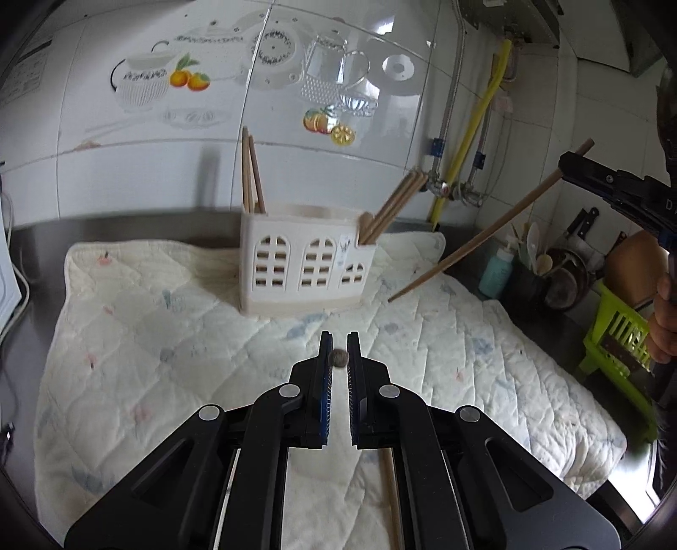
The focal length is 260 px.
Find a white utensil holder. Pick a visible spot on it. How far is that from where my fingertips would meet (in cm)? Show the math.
Where the fingertips would meet: pixel (341, 341), depth ~ 13.1 cm
White utensil holder: pixel (301, 258), depth ~ 32.8 cm
Forward = object depth - fingertip depth = 32.8 - 13.1 = 19.7 cm
Right of the fingertips ~ -5.0 cm
Down from the fingertips ~ -5.4 cm
Total distance = sqrt(forward**2 + right**2 + down**2) = sqrt(19.7**2 + (-5.0)**2 + (-5.4)**2) = 21.0 cm
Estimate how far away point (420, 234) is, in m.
0.562
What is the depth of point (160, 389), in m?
0.198
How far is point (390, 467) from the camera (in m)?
0.187
